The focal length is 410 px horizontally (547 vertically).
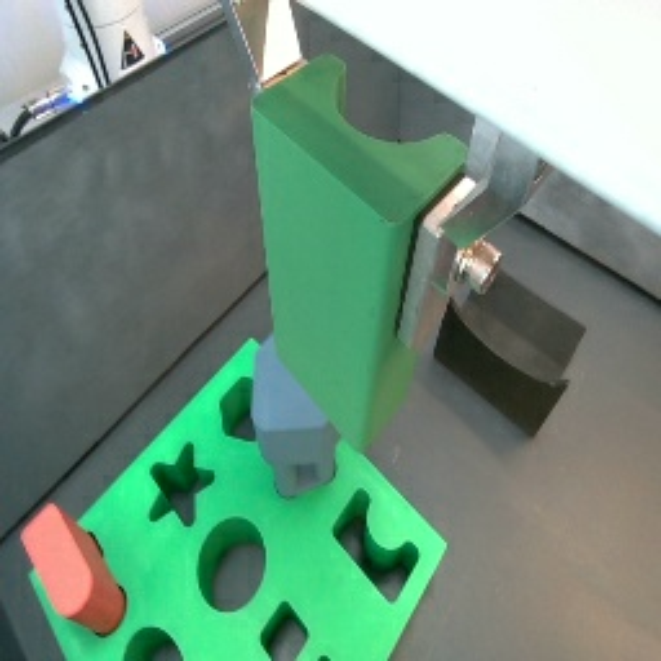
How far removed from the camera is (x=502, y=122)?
0.07 metres

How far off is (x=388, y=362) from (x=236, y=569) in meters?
0.27

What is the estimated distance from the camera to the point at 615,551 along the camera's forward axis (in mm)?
357

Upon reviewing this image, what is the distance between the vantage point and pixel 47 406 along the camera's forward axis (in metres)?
0.38

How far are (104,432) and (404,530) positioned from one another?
30.5 centimetres

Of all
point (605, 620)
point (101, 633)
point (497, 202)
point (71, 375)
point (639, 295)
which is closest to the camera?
point (497, 202)

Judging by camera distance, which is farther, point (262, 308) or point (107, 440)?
point (262, 308)

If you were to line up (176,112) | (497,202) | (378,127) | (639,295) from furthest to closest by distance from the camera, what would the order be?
(378,127) → (639,295) → (176,112) → (497,202)

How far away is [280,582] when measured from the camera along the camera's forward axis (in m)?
0.30

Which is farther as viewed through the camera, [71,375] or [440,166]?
[71,375]

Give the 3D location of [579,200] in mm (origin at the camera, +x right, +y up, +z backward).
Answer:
(332, 129, -518)

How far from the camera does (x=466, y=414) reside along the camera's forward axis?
42.2 cm

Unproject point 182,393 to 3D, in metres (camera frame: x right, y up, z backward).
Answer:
(-0.153, -0.049, -0.438)

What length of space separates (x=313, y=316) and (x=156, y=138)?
36.0 centimetres

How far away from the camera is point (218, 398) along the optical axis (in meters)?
0.38

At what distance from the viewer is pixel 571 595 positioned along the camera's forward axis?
13.45 inches

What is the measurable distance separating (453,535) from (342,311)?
286 millimetres

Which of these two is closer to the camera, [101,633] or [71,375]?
[101,633]

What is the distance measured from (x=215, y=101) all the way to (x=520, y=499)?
45.9 cm

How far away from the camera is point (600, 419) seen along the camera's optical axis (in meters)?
0.42

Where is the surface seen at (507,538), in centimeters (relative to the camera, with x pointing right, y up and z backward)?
(16.7, -14.0, -36.4)

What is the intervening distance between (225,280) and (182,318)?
2.44 inches

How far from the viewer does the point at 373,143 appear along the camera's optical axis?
4.97 inches
